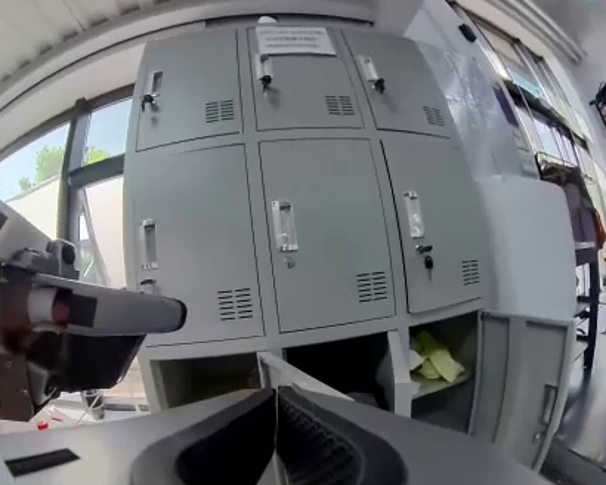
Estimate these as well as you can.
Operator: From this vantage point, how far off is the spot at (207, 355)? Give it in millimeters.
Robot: It's roughly 390 millimetres from the lens.
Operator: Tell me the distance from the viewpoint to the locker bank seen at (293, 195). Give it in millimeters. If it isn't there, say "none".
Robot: Looks like 477 millimetres.
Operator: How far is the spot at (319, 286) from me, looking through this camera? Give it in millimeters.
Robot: Maybe 453 millimetres.
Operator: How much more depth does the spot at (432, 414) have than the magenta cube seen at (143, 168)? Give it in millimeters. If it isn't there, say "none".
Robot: none
